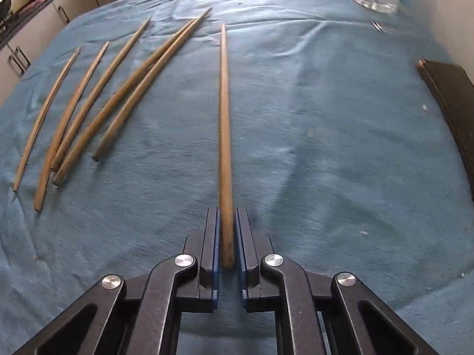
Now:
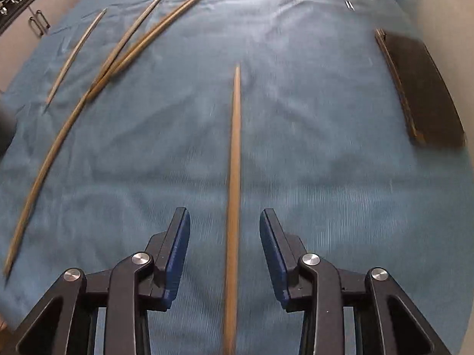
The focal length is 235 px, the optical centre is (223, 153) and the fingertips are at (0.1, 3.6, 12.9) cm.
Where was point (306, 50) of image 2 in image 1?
[347, 96]
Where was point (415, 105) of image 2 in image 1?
out of view
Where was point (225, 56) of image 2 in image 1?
[244, 116]
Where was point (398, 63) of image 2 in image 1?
[451, 102]
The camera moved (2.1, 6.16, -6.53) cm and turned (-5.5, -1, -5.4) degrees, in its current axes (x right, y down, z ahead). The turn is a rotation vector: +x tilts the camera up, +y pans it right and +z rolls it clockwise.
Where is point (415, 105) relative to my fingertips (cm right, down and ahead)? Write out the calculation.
Match in image 1: out of view, so can't triangulate
Depth by eye ≈ 16.6 cm
Right of the camera ≈ 18.4 cm
Down from the camera ≈ -4.6 cm
Offset = (right, down, depth) - fingertips = (18.4, -4.6, 16.6) - (0.1, 3.6, 12.9) = (18.3, -8.2, 3.7) cm
Between the fingers? no
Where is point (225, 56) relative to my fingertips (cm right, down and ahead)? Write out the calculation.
Match in image 1: (244, 116)
Lens distortion: too large to triangulate
Depth by eye ≈ 22.8 cm
Right of the camera ≈ 0.2 cm
Down from the camera ≈ -10.0 cm
Offset = (right, down, depth) - fingertips = (0.2, -10.0, 22.8) - (0.1, 3.6, 12.9) = (0.1, -13.6, 9.9) cm
Between the fingers? no
